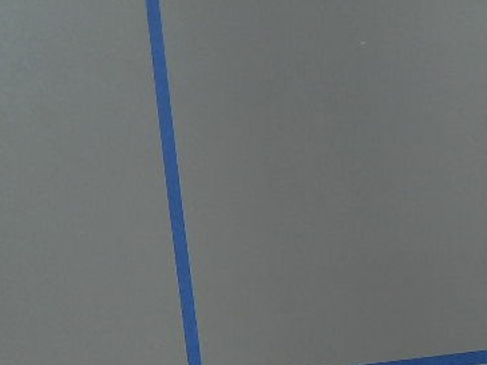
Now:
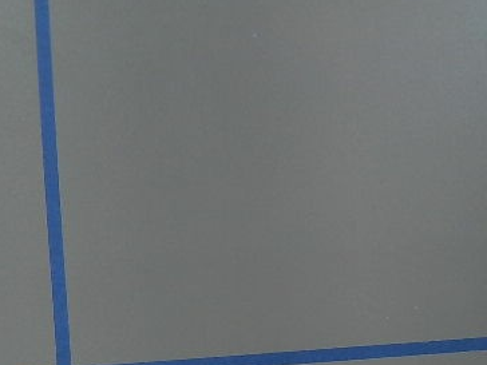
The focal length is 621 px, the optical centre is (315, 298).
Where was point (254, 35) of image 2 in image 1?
[365, 41]
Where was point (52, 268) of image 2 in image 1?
[181, 287]
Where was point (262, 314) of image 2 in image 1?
[388, 322]
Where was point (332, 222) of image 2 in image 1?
[454, 224]
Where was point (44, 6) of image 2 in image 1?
[159, 31]
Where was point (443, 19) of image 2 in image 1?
out of view
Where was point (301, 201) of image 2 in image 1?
[421, 205]
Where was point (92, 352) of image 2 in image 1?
out of view
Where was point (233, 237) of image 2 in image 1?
[354, 246]
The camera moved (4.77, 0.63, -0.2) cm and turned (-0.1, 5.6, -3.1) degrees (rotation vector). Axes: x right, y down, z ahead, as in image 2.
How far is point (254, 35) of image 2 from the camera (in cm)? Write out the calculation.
In image 1: (365, 41)
Lens distortion: small
With the camera's turn undone = (365, 41) rotated by (0.1, -5.6, 3.1) degrees = (318, 42)
Shift in x = 318 - 254 = 64 px
Pixels from centre = 318 - 315 = 3 px
Depth = (focal length * move right - pixels from centre * move ahead) / shift = (621 * 4.77 - 3 * (-0.2)) / 64 = (2962.17 - (-0.6)) / 64 = 2962.77 / 64 = 46.3 cm
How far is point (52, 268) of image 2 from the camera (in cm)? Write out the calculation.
In image 1: (181, 287)
Lens distortion: small
With the camera's turn undone = (181, 287) rotated by (0.1, -5.6, 3.1) degrees = (117, 277)
Shift in x = 117 - 52 = 65 px
Pixels from centre = 117 - 315 = -198 px
Depth = (focal length * move right - pixels from centre * move ahead) / shift = (621 * 4.77 - (-198) * (-0.2)) / 65 = (2962.17 - 39.6) / 65 = 2922.57 / 65 = 45.0 cm
